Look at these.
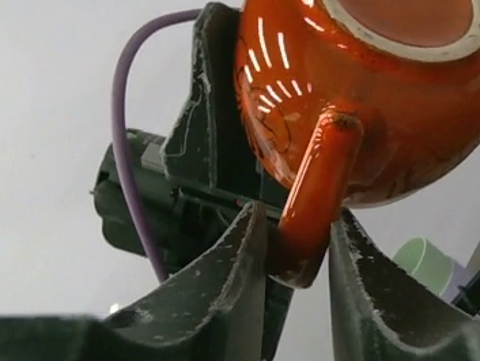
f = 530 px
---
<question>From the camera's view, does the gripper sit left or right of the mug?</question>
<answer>Left</answer>
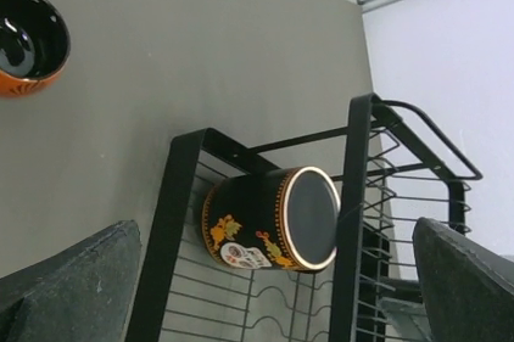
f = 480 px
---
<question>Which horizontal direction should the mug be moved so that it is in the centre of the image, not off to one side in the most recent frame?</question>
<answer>Right</answer>
